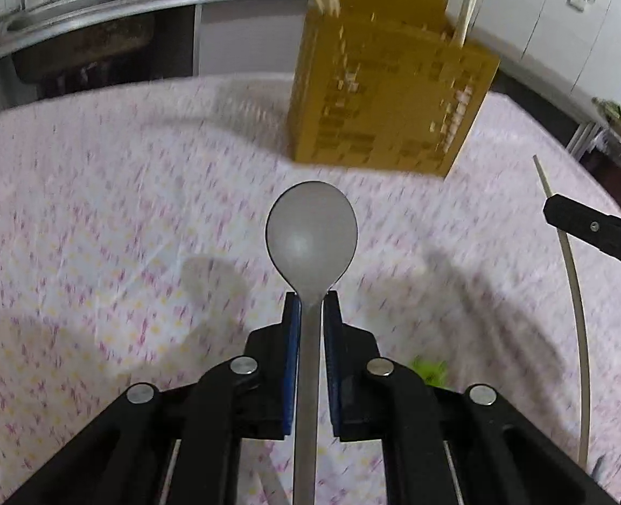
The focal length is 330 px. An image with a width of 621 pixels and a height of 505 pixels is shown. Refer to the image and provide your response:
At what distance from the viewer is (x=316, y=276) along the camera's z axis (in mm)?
130

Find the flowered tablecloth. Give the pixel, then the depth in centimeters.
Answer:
(67, 228), 18.5 centimeters

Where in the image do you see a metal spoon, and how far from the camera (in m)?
(311,239), 0.136 m

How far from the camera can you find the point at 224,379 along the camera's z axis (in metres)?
0.074

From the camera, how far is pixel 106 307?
163 millimetres

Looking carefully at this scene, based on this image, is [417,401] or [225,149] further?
[225,149]

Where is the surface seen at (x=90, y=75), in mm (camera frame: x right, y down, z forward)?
(-671, -515, 736)

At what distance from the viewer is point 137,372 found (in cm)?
14.7

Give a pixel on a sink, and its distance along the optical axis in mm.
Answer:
(83,18), 472 mm

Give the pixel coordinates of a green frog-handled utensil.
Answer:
(427,371)

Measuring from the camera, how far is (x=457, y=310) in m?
0.209

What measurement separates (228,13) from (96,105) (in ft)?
2.581

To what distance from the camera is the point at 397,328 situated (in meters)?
0.194

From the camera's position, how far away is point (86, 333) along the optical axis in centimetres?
15.0

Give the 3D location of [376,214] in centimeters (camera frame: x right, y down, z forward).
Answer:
(5.0, -2.9, 25.1)

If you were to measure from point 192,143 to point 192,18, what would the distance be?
75.0 cm

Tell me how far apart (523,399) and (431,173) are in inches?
8.56

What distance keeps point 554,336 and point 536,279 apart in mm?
55

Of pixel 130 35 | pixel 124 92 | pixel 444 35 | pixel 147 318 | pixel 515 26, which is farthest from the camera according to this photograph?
pixel 515 26

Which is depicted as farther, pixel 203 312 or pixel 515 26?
pixel 515 26

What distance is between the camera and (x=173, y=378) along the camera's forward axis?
15.0cm

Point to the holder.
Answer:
(385,92)
